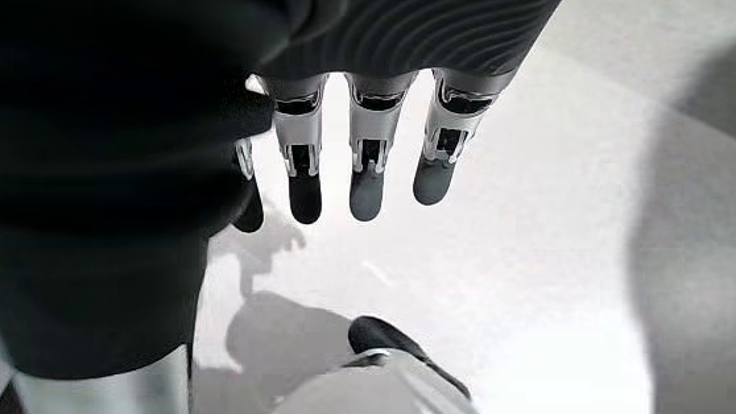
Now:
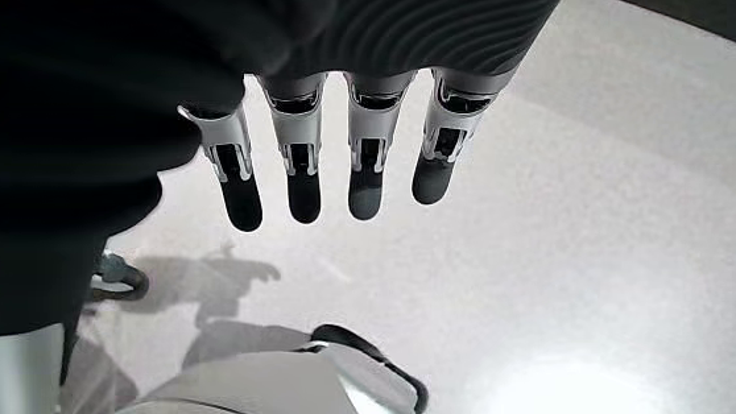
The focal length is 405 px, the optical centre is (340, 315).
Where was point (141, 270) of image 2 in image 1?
hidden
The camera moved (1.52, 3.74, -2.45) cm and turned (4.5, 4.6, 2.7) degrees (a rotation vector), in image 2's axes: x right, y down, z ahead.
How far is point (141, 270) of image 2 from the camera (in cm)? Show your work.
In image 1: hidden, so can't triangulate
Depth ≈ 75.2 cm
